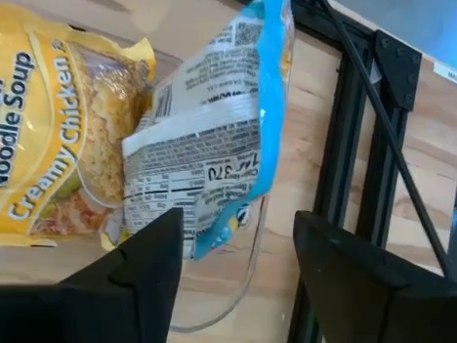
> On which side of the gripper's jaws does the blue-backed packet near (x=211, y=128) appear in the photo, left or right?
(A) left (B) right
(A) left
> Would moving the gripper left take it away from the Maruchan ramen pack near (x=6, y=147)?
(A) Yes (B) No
(B) No
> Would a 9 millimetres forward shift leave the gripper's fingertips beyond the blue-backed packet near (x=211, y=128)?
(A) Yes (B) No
(B) No
